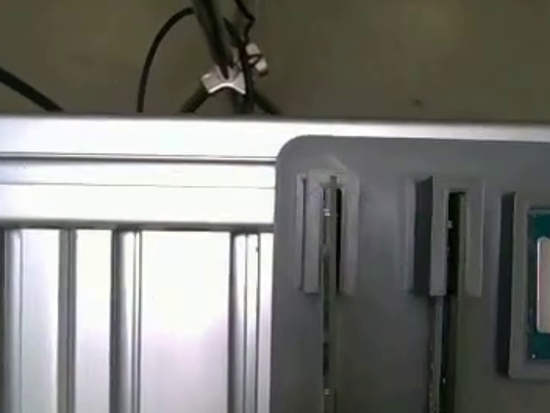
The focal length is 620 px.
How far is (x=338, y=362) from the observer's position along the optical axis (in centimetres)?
19.5

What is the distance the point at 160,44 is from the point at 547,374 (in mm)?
1001

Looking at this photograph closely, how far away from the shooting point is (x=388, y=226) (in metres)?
0.20

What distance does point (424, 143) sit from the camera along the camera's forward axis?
20.2cm

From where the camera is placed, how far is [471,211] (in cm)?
18.4

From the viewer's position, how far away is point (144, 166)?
8.25 inches

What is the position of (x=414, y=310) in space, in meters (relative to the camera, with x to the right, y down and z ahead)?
(0.045, 0.034, 0.197)

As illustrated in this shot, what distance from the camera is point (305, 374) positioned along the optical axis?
0.633 feet

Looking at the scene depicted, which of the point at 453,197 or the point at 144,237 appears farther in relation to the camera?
the point at 144,237

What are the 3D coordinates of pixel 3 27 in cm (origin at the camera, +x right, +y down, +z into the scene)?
(-46.9, -30.7, 109.9)

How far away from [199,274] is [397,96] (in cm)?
93.4

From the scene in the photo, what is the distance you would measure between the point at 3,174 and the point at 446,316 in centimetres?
15.4

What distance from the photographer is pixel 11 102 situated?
1.09m

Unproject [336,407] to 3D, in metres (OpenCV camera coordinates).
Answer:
(0.020, 0.065, 0.193)

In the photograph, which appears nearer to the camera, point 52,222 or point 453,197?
point 453,197

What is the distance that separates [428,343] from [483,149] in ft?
0.21

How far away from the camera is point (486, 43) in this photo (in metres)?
1.10

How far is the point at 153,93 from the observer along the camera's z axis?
108.1 centimetres

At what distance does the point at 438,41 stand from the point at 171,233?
98.7cm

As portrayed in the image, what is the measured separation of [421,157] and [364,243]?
33 mm
